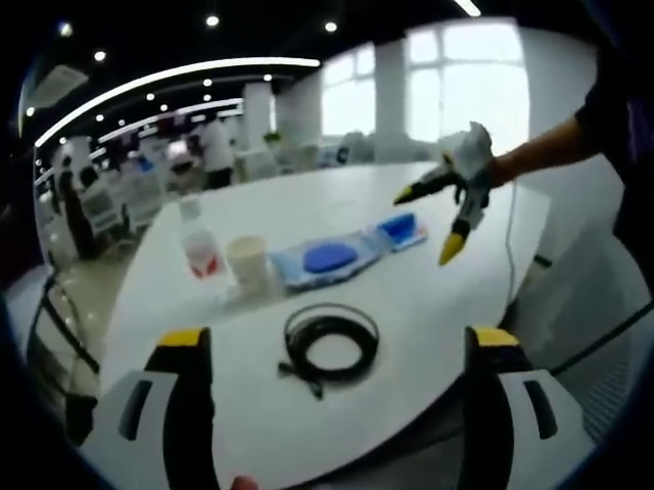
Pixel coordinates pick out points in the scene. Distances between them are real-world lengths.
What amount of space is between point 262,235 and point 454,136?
1.532 feet

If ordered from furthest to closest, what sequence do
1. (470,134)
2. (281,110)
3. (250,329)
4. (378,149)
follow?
(281,110), (378,149), (250,329), (470,134)

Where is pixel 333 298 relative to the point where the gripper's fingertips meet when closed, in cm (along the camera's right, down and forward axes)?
(0.0, 4.0, 20.7)

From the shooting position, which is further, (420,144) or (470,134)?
(420,144)

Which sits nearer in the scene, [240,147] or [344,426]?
[344,426]

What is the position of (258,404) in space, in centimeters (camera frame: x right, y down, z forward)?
(-8.3, 17.7, 17.3)

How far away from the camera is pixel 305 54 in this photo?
3514 millimetres

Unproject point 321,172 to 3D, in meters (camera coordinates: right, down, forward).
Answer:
(-0.083, -0.410, 1.258)

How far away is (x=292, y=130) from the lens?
5.294 metres

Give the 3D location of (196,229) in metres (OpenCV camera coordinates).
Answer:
(-0.190, -0.015, 0.254)

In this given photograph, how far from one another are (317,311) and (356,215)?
0.378 meters

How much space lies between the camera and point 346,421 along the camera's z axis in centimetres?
16.2

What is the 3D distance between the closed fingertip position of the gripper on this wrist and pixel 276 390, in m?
0.149

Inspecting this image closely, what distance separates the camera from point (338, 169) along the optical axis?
1.299 meters

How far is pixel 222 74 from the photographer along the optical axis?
3.399m

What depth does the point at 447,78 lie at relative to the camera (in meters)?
1.873

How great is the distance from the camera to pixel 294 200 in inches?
30.50

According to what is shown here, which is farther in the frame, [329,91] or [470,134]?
[329,91]

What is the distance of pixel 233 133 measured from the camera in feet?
15.389

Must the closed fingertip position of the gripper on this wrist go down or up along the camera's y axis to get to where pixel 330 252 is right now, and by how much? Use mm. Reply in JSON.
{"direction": "up", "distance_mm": 27}

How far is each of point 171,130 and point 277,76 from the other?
344.0cm

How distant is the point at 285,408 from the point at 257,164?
10.690ft

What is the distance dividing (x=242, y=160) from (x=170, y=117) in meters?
1.384

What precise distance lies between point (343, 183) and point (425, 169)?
0.794 m

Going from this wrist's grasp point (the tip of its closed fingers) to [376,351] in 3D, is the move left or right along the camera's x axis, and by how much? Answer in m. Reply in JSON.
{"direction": "right", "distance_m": 0.052}

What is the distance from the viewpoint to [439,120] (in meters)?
2.238

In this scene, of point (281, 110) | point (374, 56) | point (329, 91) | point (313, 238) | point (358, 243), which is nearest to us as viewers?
point (358, 243)
